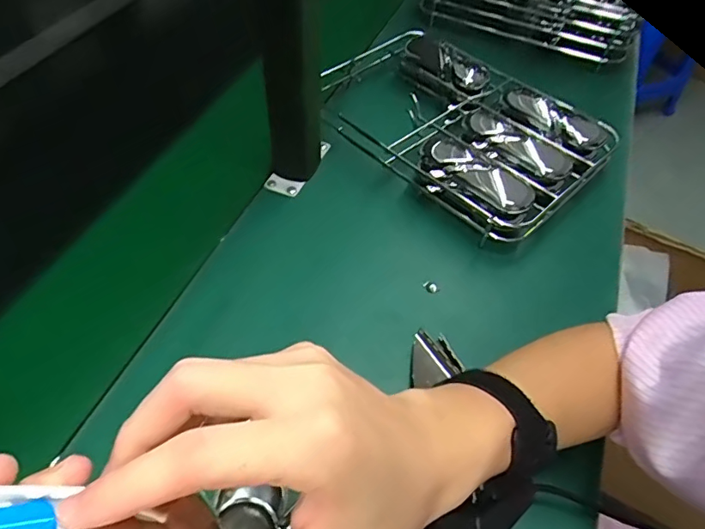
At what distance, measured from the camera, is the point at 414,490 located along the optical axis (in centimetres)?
20.0

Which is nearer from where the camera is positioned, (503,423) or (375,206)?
(503,423)

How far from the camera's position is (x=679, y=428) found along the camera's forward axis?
11.16 inches

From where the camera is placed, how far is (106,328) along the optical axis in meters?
0.75

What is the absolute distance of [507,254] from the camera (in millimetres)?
542

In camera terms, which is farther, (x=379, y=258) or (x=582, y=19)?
(x=582, y=19)

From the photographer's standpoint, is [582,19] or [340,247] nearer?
[340,247]

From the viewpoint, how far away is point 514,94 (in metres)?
0.69

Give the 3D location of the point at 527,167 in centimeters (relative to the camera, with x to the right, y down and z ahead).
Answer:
(19.5, -10.7, 55.7)

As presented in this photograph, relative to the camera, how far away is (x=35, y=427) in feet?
2.37

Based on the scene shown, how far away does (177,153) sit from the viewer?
0.72 metres

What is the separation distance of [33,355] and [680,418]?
776 mm

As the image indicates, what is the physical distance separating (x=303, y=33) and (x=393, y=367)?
306 mm

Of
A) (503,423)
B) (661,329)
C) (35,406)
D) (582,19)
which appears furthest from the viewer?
(582,19)

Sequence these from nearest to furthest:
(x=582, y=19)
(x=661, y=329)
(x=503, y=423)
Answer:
(x=503, y=423), (x=661, y=329), (x=582, y=19)

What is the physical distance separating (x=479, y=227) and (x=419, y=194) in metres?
0.08

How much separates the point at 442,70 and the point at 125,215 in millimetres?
491

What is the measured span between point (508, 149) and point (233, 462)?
50.6 centimetres

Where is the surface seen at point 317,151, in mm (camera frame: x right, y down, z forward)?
(-40, -129, 575)

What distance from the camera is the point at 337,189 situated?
1.854 ft

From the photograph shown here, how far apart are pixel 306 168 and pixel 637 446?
0.40m

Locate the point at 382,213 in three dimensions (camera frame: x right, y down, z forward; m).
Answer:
(0.033, -0.056, 0.554)

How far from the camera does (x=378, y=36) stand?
0.80 metres
